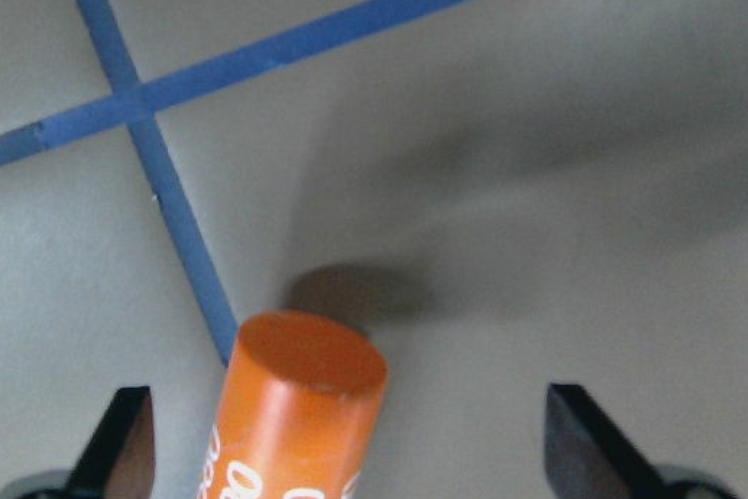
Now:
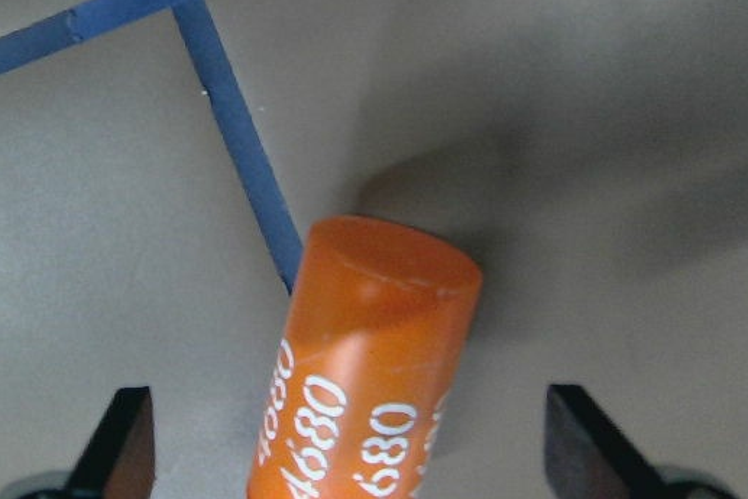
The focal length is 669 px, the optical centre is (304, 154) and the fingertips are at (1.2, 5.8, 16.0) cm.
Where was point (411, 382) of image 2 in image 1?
[319, 471]
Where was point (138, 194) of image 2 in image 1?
[96, 283]
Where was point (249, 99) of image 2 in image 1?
[194, 205]
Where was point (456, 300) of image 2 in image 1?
[361, 402]
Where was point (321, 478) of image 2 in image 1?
out of view
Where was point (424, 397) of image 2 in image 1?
[331, 482]
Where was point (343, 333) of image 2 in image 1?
[261, 429]
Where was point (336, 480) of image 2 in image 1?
out of view
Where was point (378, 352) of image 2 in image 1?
[290, 446]
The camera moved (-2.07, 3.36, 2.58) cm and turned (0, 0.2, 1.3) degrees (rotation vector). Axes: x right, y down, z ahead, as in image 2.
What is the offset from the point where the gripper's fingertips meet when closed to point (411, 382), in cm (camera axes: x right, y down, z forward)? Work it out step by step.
In image 1: (319, 471)
Lens distortion: small
Corrected for the turn = (319, 471) rotated by (0, -0.2, -1.3) degrees = (324, 471)
Disparity in y = 471 - 382 = 89 px
Pixels from centre = 471 - 154 = 317 px
Depth = (focal length * move down - pixels from centre * move ahead) / disparity = (669 * 3.36 - 317 * 2.58) / 89 = (2247.84 - 817.86) / 89 = 1429.98 / 89 = 16.1 cm
Right of the camera = (x - centre x) * depth / focal length = (411 - 304) * 16.1 / 669 = 2.6 cm
Down from the camera = (y - centre y) * depth / focal length = (382 - 154) * 16.1 / 669 = 5.5 cm
Offset = (right, down, depth) - fingertips = (2.6, 5.5, 16.1) - (1.2, 5.8, 16.0) = (1.4, -0.3, 0.1) cm
Would the fingertips close on that exact spot? yes
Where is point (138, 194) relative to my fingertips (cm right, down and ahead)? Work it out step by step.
In image 1: (96, 283)
Lens distortion: small
Corrected for the turn = (96, 283) rotated by (0, -0.2, -1.3) degrees = (96, 288)
Disparity in y = 288 - 194 = 94 px
Pixels from centre = 288 - 154 = 134 px
Depth = (focal length * move down - pixels from centre * move ahead) / disparity = (669 * 3.36 - 134 * 2.58) / 94 = (2247.84 - 345.72) / 94 = 1902.12 / 94 = 20.2 cm
Right of the camera = (x - centre x) * depth / focal length = (138 - 304) * 20.2 / 669 = -5.0 cm
Down from the camera = (y - centre y) * depth / focal length = (194 - 154) * 20.2 / 669 = 1.2 cm
Offset = (right, down, depth) - fingertips = (-5.0, 1.2, 20.2) - (1.2, 5.8, 16.0) = (-6.2, -4.6, 4.2) cm
Would the fingertips close on that exact spot? no
